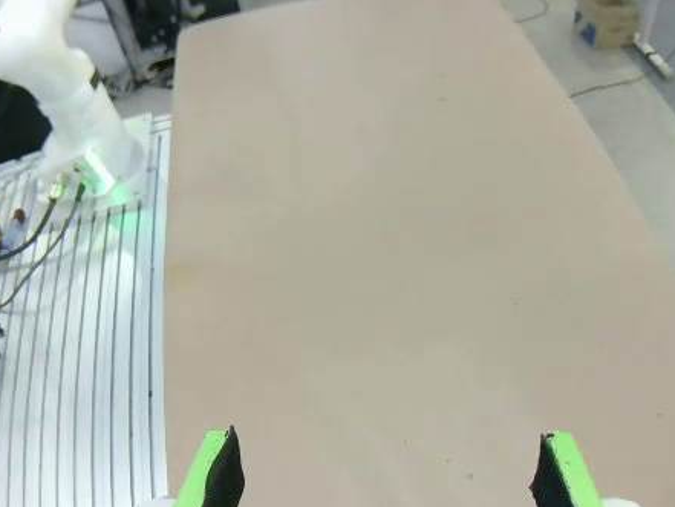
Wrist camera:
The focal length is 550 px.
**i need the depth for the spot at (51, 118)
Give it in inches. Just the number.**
33.7

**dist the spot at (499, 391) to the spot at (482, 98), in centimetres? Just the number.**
45.3

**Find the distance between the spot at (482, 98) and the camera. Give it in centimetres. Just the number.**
78.3

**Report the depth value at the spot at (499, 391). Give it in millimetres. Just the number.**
527

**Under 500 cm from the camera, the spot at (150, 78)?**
Yes.

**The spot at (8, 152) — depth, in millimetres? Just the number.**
2224

